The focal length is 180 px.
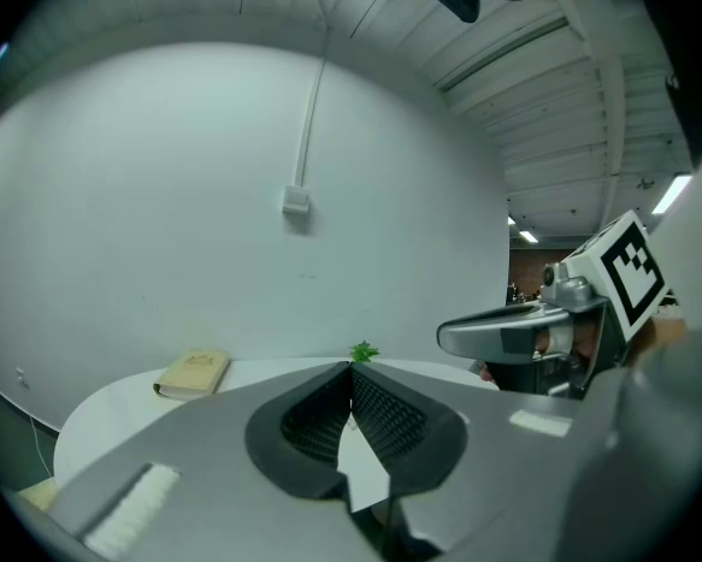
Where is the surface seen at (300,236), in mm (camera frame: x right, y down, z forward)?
(-182, -160, 626)

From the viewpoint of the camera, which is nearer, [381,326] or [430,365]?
[430,365]

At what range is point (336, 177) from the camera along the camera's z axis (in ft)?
2.164

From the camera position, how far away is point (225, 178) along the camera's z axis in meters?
0.491

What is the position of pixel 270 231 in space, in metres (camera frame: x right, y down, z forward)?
(-0.277, -0.169, 0.580)

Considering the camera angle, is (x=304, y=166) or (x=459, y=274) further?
(x=459, y=274)

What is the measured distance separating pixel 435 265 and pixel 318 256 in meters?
0.654

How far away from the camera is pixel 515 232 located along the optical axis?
127.19 inches

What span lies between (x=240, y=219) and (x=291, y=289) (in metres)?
0.300

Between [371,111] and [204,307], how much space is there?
1119 millimetres

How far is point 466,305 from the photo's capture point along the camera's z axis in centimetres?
113.6

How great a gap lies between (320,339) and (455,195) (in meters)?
1.152

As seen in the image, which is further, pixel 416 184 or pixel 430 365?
pixel 416 184

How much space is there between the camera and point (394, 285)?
2.729 feet

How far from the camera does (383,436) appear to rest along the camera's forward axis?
0.075m

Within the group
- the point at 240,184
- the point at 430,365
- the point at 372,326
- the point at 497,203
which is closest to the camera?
the point at 240,184

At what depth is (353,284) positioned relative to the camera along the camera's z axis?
737 mm

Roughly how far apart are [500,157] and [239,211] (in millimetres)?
2386

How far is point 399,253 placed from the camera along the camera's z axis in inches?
32.49

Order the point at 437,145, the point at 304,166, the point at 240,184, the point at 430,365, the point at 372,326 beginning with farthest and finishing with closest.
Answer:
1. the point at 437,145
2. the point at 372,326
3. the point at 430,365
4. the point at 304,166
5. the point at 240,184

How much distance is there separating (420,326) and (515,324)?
914mm

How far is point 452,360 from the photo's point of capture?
1128mm

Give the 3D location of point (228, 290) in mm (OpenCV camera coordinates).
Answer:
(-411, 34, 540)
